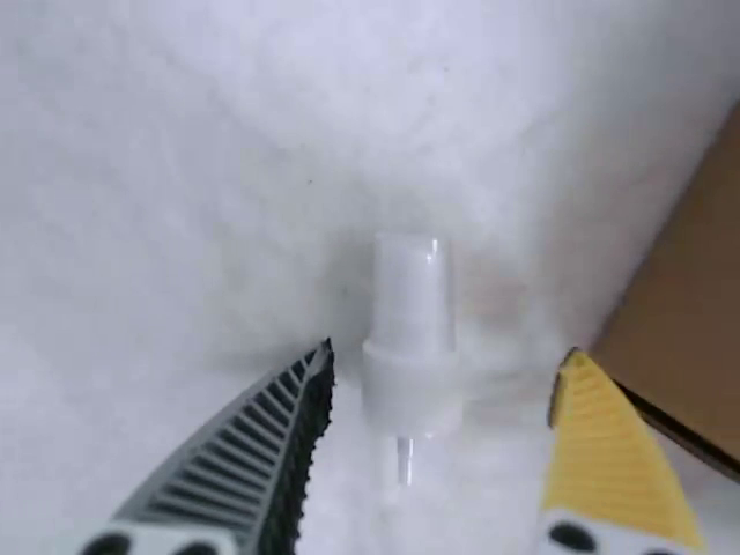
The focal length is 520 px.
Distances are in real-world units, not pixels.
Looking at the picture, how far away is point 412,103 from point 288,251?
0.146ft

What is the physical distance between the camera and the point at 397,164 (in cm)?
12.2

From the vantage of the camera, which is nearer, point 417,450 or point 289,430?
point 289,430

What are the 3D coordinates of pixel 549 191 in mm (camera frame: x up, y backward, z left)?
(22, -131, -45)

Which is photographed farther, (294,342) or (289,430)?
(294,342)

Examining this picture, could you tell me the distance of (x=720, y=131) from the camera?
13.4 cm

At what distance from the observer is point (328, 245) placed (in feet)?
0.399

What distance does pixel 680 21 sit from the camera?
13.3cm

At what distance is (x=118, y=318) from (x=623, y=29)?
138 millimetres

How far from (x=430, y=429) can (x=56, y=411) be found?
83 millimetres

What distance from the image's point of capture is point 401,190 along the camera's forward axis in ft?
0.405

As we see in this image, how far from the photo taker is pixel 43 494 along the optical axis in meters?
0.118

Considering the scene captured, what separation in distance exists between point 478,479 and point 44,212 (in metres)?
0.122

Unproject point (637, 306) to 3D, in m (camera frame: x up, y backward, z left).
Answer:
(-0.007, -0.129, -0.066)

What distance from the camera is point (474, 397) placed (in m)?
0.136

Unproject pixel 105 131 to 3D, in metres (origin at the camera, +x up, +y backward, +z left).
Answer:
(0.031, -0.108, 0.055)

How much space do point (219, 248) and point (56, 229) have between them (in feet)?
0.108

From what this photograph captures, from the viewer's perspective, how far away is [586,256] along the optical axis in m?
0.137

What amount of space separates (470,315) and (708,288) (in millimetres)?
52

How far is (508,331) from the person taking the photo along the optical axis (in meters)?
0.135

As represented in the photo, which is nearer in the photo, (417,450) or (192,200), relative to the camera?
(192,200)
